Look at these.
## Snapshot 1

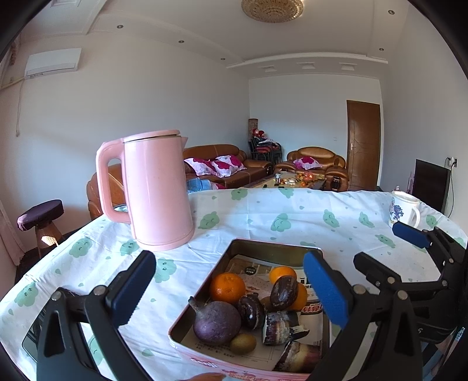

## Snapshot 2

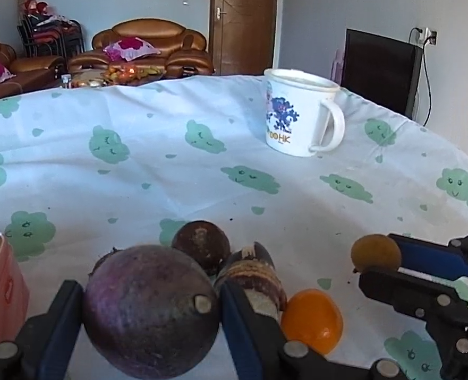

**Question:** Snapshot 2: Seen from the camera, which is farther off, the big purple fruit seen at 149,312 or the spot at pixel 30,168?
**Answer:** spot at pixel 30,168

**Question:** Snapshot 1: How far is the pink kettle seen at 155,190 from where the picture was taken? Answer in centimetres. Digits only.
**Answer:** 31.3

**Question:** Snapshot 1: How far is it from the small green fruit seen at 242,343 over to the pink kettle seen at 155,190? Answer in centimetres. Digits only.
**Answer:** 28.2

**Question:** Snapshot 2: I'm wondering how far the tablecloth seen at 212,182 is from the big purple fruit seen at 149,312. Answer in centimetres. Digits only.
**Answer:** 23.3

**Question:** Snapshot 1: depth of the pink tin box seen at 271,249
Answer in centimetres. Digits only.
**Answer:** 27.6

